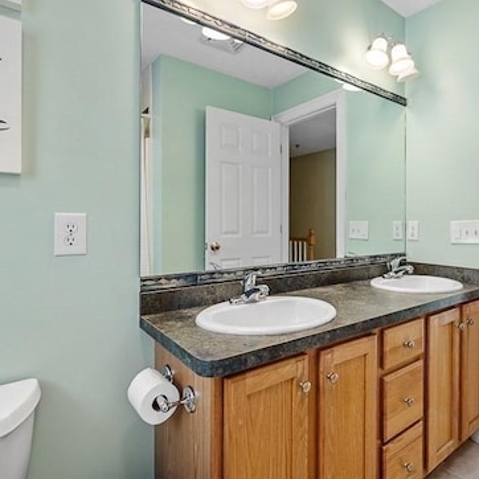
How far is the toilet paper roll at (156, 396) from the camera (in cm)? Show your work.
Opposite edges: (132, 378), (172, 414)
True size ≈ 14.6 cm
Size in pixels = sqrt((172 - 132)^2 + (414 - 378)^2) = 54 px
Focal length ≈ 350 px
Depth = focal length * true size / size in pixels = 350 * 14.6 / 54 = 94.6 cm
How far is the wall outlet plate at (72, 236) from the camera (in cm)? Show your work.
Opposite edges: (70, 212), (70, 255)
True size ≈ 12.9 cm
Size in pixels = 255 - 212 = 43 px
Depth = focal length * true size / size in pixels = 350 * 12.9 / 43 = 105.0 cm
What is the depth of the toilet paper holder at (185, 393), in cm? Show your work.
Opposite edges: (166, 364), (166, 412)
True size ≈ 12.9 cm
Size in pixels = 412 - 364 = 48 px
Depth = focal length * true size / size in pixels = 350 * 12.9 / 48 = 94.1 cm
